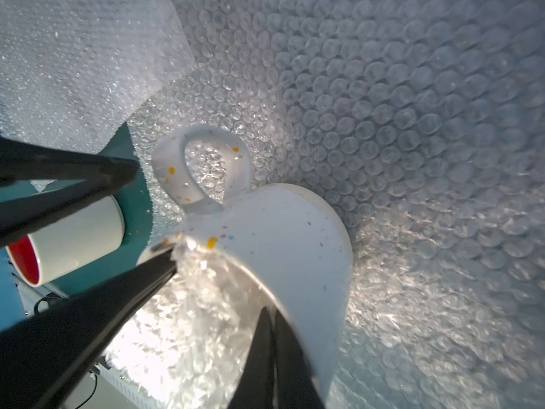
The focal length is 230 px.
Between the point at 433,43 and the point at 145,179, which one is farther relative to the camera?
the point at 145,179

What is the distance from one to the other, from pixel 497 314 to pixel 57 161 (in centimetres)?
21.3

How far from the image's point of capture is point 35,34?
25.3cm

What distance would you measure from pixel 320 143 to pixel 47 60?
333mm

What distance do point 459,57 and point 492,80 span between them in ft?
0.055

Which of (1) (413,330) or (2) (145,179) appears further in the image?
(2) (145,179)

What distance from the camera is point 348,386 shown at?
18.4 centimetres

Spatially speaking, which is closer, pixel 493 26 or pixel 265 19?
pixel 493 26

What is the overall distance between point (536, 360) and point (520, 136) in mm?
109

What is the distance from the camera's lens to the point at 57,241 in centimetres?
21.1

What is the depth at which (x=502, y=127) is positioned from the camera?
10.6cm

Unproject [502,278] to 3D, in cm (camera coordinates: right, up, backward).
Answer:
(11.8, -3.5, -12.1)

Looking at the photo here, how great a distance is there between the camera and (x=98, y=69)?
21.7 cm

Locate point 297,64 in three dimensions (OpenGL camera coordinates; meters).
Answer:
(0.015, 0.079, -0.138)

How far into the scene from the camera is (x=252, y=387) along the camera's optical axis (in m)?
0.065

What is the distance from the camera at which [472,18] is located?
3.99 inches

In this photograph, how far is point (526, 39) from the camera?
0.315 ft
